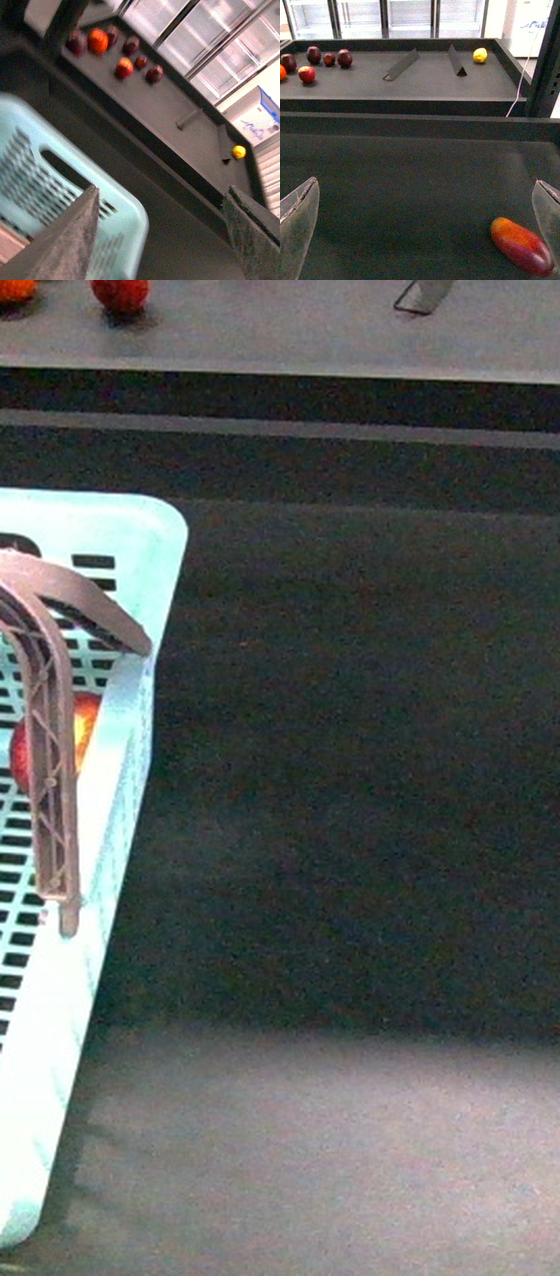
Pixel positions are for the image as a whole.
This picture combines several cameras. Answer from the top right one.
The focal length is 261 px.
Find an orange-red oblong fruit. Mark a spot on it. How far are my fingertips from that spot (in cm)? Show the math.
Where the fingertips would meet: at (424, 188), depth ≈ 10.0 cm
Orange-red oblong fruit: at (520, 245), depth ≈ 46.2 cm
Forward = object depth − fingertip depth = 46.2 − 10.0 = 36.2 cm
Right of the fingertips ≈ 20.2 cm
Down from the fingertips ≈ 18.4 cm
Total distance = √(forward² + right² + down²) = √(36.2² + 20.2² + 18.4²) = 45.4 cm
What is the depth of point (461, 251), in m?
0.50
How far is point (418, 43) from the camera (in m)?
1.46
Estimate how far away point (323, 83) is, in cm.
113.2
